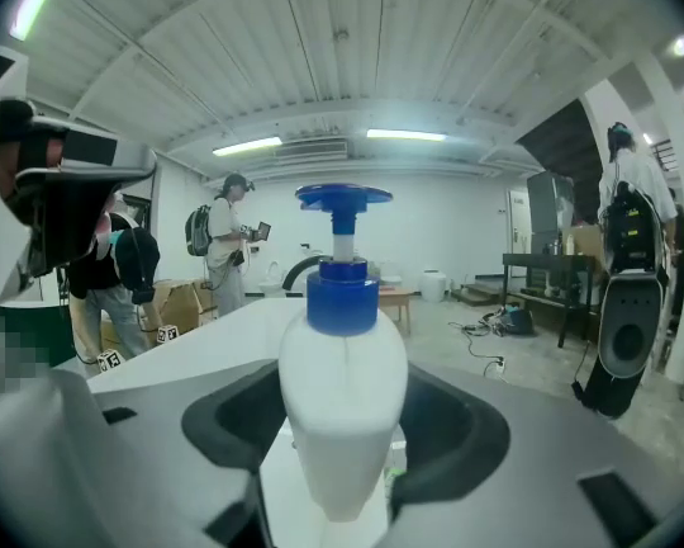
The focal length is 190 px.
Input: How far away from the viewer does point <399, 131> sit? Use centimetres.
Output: ~202.1 centimetres.
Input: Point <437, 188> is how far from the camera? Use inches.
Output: ~127.4 inches.
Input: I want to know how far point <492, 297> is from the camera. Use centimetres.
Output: ~249.5 centimetres.
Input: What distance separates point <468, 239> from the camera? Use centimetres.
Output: ~330.8 centimetres.
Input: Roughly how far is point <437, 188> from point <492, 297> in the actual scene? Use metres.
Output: ~2.212 metres.
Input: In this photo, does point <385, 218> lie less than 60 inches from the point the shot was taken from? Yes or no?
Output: No.
